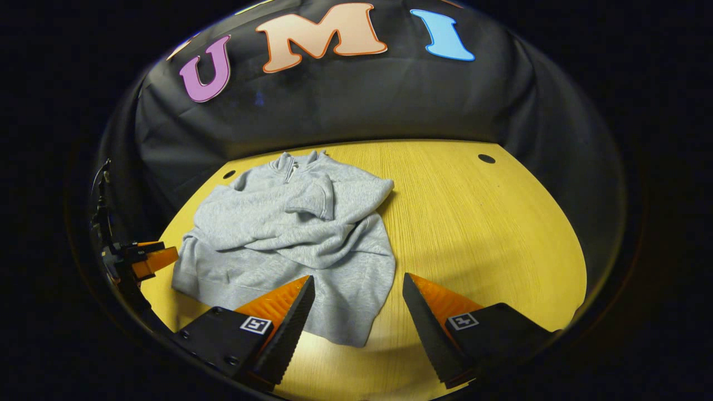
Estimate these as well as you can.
**distance from camera to the sleeve cuff at <312, 200>?**
257 mm

**distance from camera to the point at <281, 231>?**
244 mm

**distance from camera to the point at <292, 189>?**
336 mm

**distance from camera to the point at <298, 94>?**
434 mm

**distance from camera to the point at <479, 287>?**
174 mm

**distance from camera to the point at <341, 76>?**
394 mm

**Is the point at <315, 196> less than 110 mm away from where the picture was taken?**
no

**How much is the distance from the point at <292, 189> to the sleeve cuff at <312, 200>?**
104 mm

